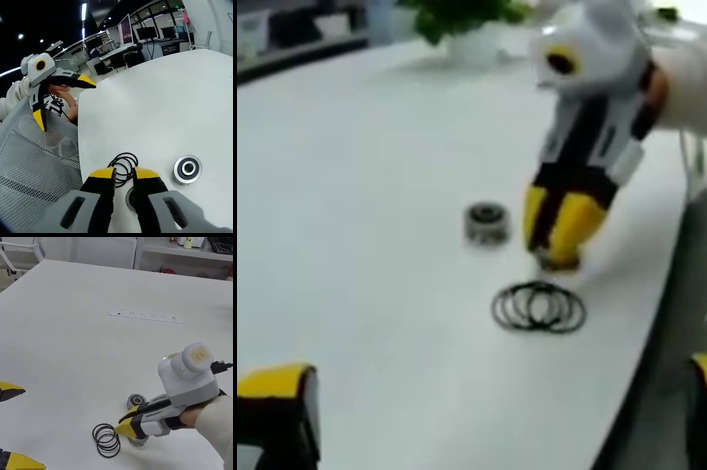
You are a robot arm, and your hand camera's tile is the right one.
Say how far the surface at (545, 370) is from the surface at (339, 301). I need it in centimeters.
Around 15.9 cm

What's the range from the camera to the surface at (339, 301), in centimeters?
Around 26.8 cm

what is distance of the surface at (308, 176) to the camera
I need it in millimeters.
Around 430 mm

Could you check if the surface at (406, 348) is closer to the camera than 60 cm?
Yes

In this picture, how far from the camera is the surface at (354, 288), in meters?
Around 0.280 m

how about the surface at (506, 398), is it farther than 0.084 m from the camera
Yes

